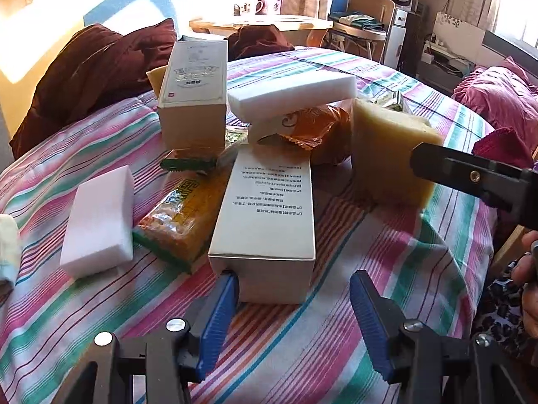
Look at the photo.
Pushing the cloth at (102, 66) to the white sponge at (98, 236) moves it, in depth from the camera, closer
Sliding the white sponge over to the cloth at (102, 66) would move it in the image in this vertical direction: up.
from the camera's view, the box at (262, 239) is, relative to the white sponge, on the right.
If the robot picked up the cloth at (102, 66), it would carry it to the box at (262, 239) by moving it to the right in the frame.
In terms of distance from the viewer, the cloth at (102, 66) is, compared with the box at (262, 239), farther.
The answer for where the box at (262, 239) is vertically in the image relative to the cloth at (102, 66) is down.
